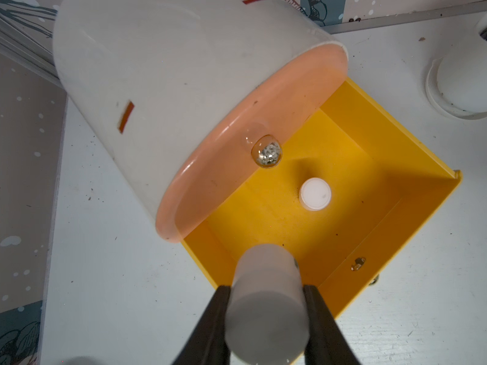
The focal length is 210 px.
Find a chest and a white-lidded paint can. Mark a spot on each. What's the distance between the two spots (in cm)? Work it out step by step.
Chest: pixel (155, 78), depth ≈ 12.3 cm
White-lidded paint can: pixel (268, 319), depth ≈ 7.2 cm
Gap across the image ≈ 12.2 cm
Depth gap = 12.3 - 7.2 = 5.1 cm
Straight-line distance = √(gap across the image² + depth gap²) = √(12.2² + 5.1²) = 13.2 cm
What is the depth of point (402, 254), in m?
0.323
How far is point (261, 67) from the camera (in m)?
0.114
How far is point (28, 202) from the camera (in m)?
0.404
